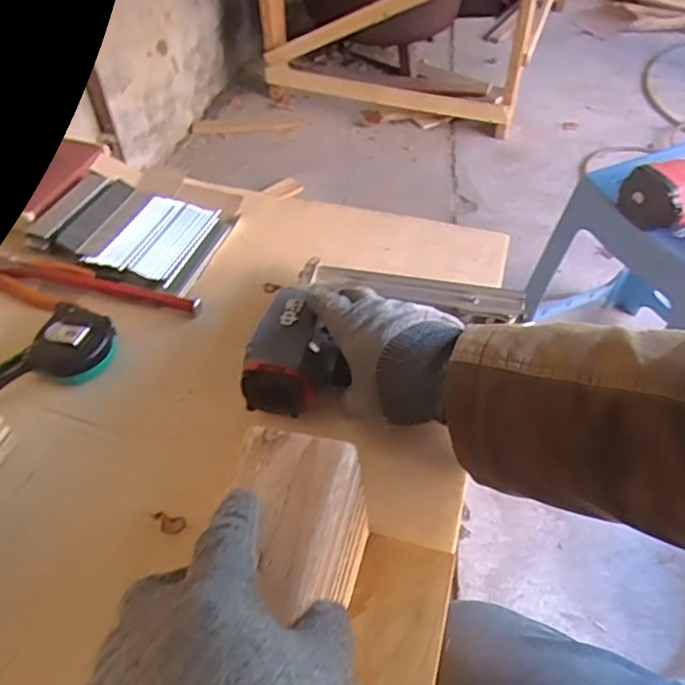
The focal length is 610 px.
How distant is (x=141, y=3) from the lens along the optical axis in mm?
1461

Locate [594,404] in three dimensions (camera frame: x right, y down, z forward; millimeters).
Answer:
(139, 34, 340)

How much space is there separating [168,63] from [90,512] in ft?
4.79

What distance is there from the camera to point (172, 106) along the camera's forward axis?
165.4 centimetres

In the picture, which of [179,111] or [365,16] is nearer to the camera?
[365,16]

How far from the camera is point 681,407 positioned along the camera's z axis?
315 mm

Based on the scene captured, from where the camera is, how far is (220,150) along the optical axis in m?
1.75

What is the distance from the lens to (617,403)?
0.33m

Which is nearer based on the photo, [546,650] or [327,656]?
[327,656]

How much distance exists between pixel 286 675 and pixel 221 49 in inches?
76.69

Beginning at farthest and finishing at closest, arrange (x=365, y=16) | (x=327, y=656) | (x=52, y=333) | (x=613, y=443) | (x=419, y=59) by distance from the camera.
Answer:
(x=419, y=59) → (x=365, y=16) → (x=52, y=333) → (x=613, y=443) → (x=327, y=656)

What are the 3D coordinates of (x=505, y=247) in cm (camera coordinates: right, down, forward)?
(17.2, -10.0, 64.9)

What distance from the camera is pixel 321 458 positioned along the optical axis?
0.34 metres

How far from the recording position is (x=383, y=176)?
163.3 centimetres

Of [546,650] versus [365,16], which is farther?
[365,16]

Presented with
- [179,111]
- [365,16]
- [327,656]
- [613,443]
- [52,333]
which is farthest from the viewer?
[179,111]

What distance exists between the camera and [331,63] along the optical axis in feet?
6.50

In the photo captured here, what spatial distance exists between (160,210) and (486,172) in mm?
1133

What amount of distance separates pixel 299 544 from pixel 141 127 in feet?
4.87

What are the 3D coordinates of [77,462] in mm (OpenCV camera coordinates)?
(-206, 94, 478)

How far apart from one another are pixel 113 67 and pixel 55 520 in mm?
1299

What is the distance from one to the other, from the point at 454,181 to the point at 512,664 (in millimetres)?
1320

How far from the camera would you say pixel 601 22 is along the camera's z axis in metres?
1.81
